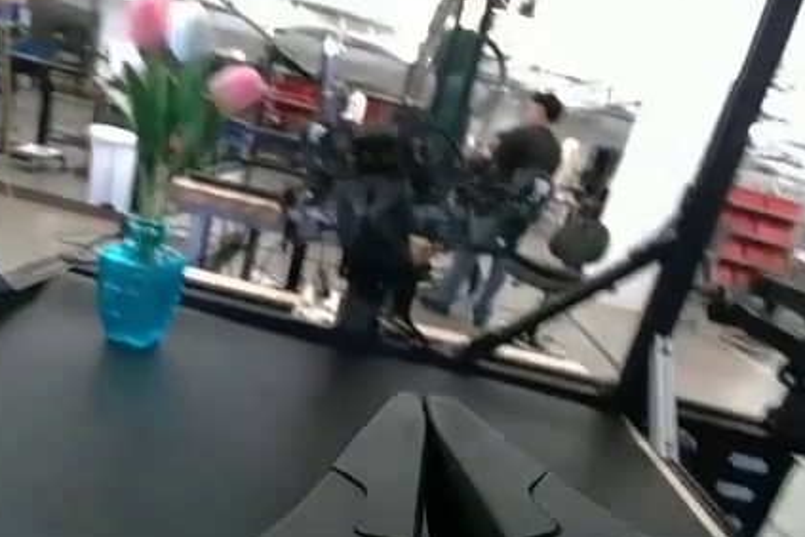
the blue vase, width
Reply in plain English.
The blue vase measures 3.2 inches across.
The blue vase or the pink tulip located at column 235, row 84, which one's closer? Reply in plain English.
In this photo, of the pink tulip located at column 235, row 84 and the blue vase, the one closer to the camera is the pink tulip.
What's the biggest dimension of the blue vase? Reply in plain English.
The physical length of the blue vase comes to roughly 5.1 inches.
